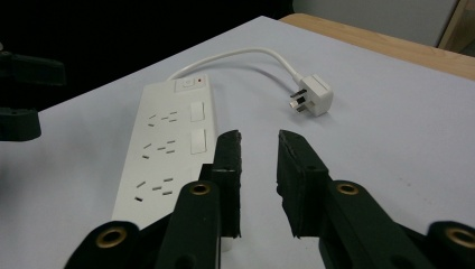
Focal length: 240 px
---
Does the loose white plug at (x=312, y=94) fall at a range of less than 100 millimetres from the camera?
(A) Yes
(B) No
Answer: B
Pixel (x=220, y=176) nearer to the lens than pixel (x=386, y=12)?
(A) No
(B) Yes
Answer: B
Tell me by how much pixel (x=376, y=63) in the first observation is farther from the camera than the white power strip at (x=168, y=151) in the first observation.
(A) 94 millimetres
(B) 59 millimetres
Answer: A
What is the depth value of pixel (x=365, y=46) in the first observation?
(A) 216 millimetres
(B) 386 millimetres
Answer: B
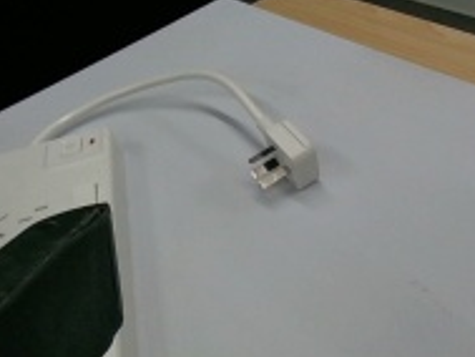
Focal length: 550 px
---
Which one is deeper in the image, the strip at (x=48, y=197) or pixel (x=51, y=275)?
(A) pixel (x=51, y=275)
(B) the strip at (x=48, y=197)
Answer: B
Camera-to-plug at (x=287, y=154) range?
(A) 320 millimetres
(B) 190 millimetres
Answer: A
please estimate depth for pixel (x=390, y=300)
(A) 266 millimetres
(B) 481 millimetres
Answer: A
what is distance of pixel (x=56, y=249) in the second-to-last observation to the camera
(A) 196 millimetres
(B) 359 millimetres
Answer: A
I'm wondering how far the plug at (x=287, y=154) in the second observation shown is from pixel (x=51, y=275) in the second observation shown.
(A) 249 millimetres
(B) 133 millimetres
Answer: A
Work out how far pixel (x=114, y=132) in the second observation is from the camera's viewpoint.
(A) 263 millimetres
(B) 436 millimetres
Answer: B
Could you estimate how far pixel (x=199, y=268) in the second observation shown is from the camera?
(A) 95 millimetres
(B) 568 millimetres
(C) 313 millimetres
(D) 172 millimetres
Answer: C
